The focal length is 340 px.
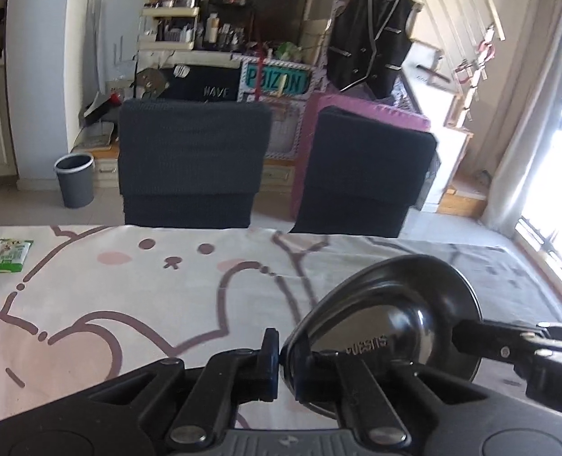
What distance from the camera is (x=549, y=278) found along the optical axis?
204.5 centimetres

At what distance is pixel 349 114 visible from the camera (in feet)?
3.029

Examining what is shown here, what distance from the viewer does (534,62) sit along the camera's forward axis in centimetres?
205.1

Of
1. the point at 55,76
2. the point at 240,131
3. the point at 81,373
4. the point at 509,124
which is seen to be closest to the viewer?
the point at 81,373

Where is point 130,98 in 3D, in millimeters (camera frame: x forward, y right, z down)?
(1881, -950, -842)

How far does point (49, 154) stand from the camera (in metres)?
1.725

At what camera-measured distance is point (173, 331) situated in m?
0.358

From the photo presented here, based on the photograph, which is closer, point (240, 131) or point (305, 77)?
point (240, 131)

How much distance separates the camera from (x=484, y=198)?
247.8cm

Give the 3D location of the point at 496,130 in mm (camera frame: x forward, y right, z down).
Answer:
(2553, 1957, -948)

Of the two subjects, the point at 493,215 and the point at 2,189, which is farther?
the point at 493,215

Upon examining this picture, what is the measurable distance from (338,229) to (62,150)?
5.674 ft

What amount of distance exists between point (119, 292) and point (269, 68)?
5.503ft

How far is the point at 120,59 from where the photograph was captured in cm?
194.5

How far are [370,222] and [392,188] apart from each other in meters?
0.146

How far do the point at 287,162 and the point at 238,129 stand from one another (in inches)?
51.21

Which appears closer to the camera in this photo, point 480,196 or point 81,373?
point 81,373

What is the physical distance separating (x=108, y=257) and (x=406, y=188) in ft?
2.948

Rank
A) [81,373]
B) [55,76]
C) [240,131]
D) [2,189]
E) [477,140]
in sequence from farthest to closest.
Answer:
[477,140] → [2,189] → [55,76] → [240,131] → [81,373]

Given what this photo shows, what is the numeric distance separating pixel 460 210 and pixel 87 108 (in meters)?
2.894

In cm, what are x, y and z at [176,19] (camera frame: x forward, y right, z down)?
(161.3, -59.8, -122.0)

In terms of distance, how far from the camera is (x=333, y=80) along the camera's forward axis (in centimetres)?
175.7

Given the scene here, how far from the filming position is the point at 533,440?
0.143 ft
